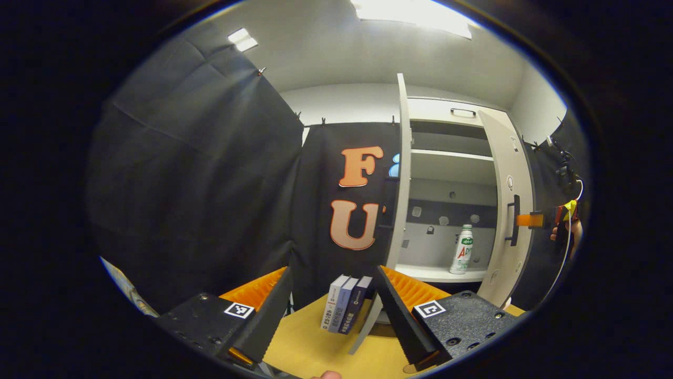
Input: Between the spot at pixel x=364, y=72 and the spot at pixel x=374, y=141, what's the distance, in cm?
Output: 165.9 cm
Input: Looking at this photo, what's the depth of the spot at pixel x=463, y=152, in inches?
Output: 25.3 in
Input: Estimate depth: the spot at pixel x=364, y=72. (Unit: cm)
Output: 177.5 cm
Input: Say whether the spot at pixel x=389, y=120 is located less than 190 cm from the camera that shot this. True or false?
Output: true
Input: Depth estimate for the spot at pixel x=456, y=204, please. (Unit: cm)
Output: 63.1 cm
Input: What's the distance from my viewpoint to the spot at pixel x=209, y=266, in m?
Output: 0.445 m
